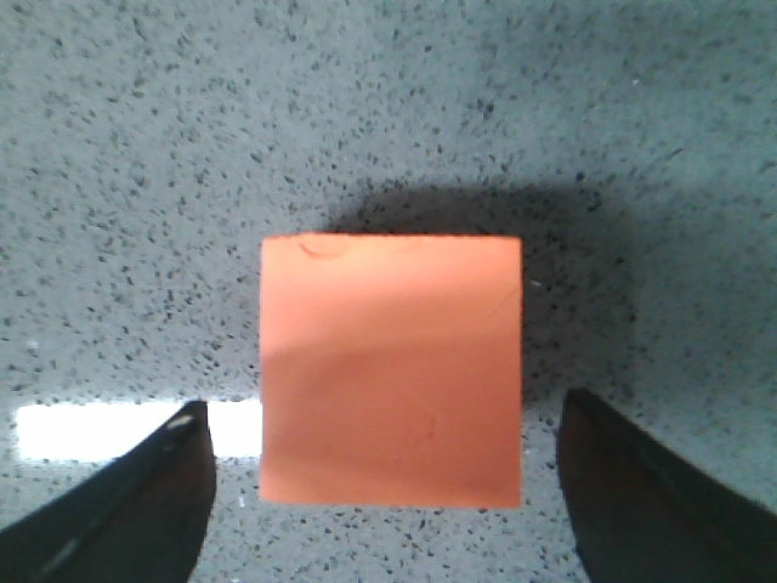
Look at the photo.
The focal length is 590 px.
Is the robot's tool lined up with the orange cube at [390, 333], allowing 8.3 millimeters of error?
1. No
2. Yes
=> 1. No
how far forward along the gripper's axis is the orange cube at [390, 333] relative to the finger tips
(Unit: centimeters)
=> 0.9 centimeters
